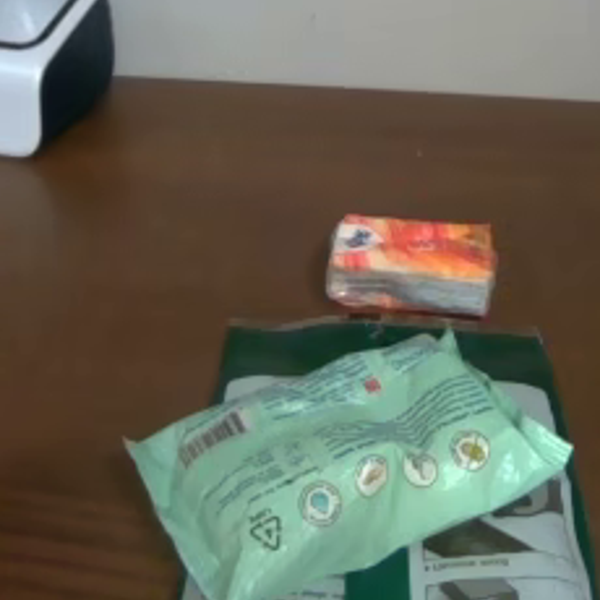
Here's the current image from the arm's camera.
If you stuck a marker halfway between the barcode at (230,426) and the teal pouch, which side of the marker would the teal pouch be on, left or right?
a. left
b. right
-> b.
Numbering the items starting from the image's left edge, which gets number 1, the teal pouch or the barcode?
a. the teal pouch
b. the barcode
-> b.
